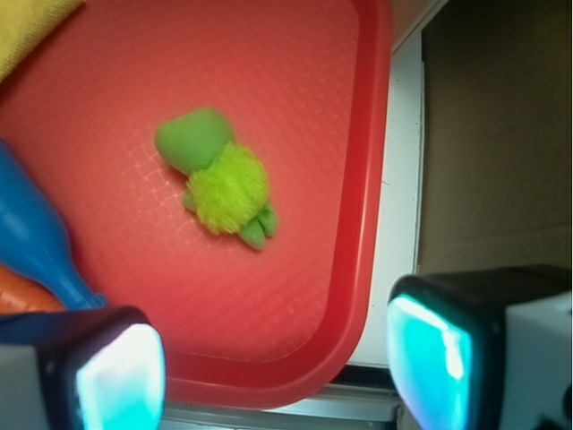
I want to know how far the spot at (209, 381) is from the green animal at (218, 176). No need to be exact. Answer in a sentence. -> I'd say 96 mm.
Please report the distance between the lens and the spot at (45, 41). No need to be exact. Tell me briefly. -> Looks like 152 mm.
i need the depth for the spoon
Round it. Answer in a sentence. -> I can't tell, because I don't see any spoon.
